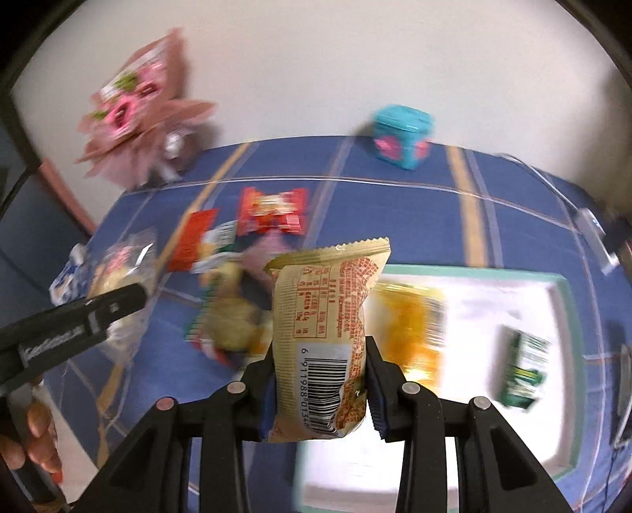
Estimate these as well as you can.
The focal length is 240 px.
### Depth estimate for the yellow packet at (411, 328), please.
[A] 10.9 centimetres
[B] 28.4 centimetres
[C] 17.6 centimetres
C

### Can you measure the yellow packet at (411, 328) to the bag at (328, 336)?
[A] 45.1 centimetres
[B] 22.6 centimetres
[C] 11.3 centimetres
C

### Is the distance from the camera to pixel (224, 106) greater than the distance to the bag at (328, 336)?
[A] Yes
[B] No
A

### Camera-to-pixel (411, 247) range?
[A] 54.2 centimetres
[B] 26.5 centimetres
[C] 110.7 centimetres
B

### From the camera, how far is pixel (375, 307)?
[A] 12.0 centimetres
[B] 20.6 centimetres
B

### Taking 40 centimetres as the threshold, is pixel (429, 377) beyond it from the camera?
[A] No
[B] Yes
A

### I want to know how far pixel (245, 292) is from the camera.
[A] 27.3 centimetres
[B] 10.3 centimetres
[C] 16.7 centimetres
A

